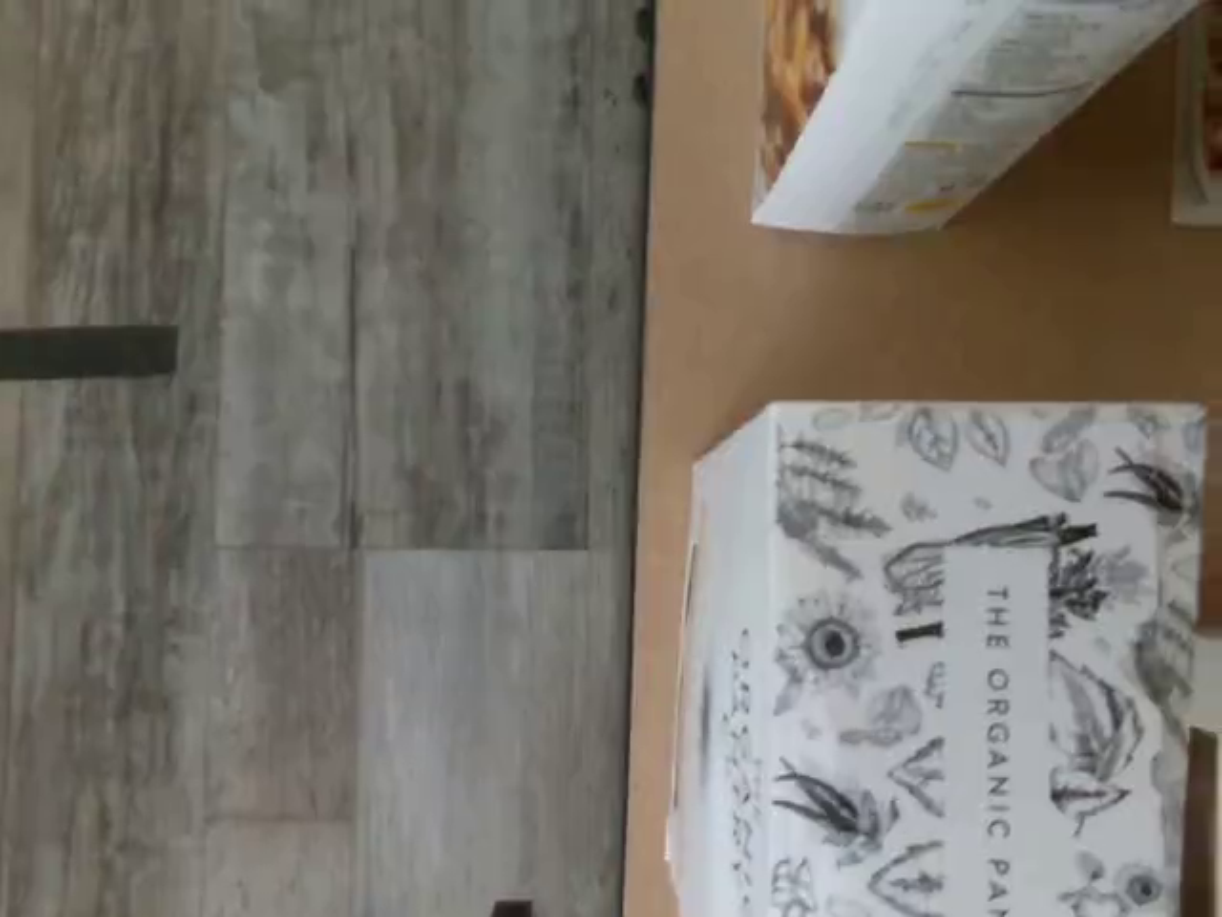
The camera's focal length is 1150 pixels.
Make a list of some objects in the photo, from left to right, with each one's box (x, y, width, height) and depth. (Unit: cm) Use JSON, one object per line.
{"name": "white food box", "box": [666, 403, 539, 514], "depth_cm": 16.3}
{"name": "white food box", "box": [752, 0, 445, 235], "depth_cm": 25.1}

